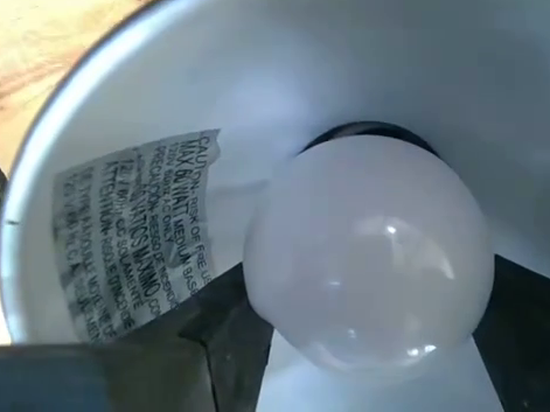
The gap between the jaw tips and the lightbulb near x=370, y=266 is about 0.040 m.
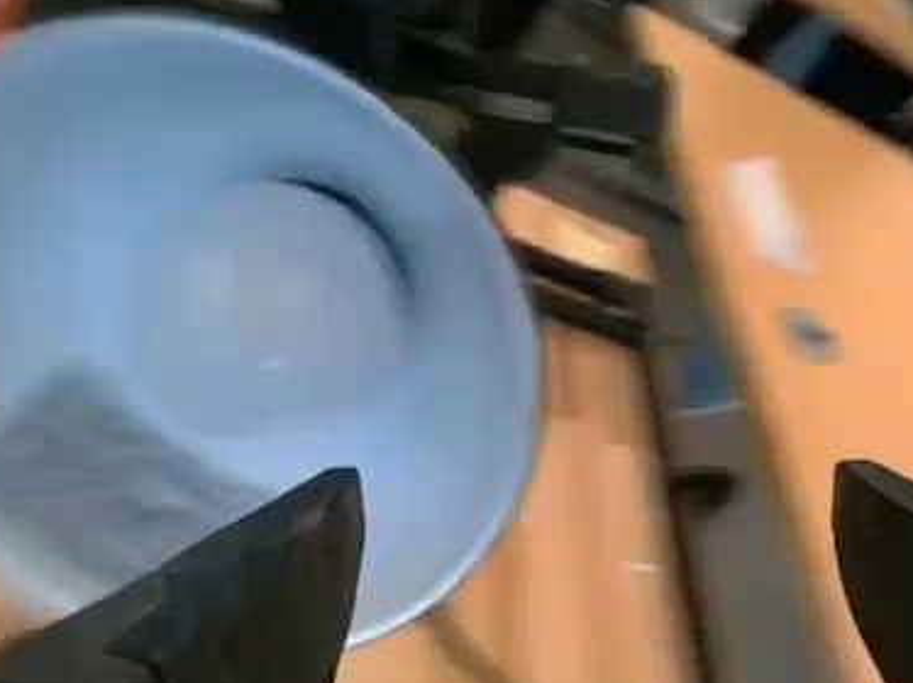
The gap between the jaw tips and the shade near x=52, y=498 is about 0.131 m.
